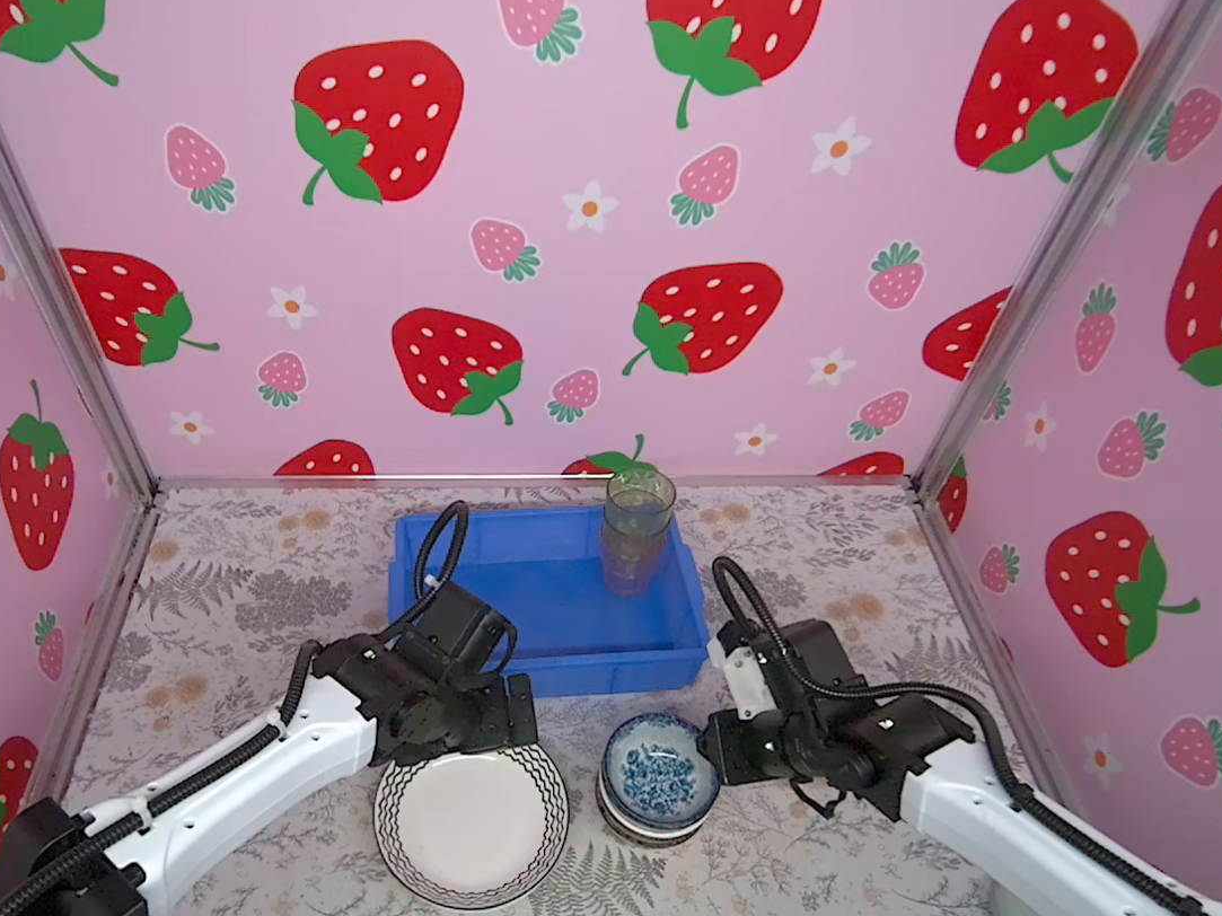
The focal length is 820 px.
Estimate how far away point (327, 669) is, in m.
0.574
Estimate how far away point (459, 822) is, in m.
0.878
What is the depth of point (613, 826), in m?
0.836
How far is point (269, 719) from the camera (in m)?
0.527
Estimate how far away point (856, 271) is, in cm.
102.2
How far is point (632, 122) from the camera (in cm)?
88.9
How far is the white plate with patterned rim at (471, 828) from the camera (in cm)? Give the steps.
Physical size ≈ 20.8 cm
Opposite edges: (372, 828), (570, 828)
Size in the image = 570 − 372 = 198 px
Depth = focal length × physical size ÷ size in the image = 820 × 20.8 ÷ 198 = 86.1 cm
